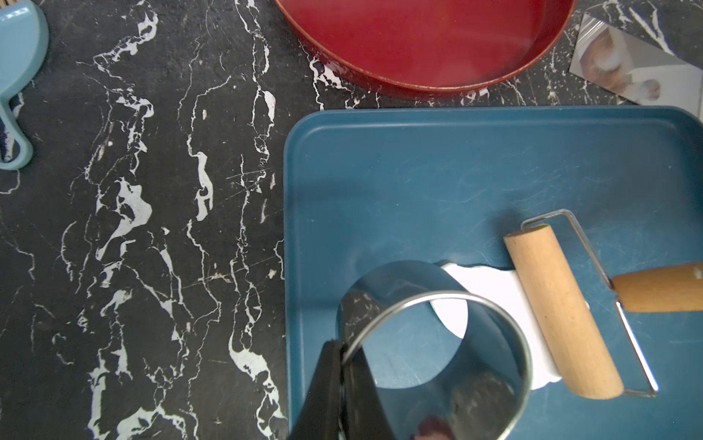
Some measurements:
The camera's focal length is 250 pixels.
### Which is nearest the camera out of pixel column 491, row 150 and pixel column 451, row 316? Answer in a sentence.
It looks like pixel column 451, row 316 is nearer.

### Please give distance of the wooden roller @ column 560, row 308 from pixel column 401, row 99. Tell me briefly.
Somewhere around 0.194 m.

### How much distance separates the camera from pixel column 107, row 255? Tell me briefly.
Depth: 0.179 m.

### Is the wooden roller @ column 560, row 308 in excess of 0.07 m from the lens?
Yes

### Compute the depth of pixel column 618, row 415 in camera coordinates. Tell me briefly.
About 0.183 m.

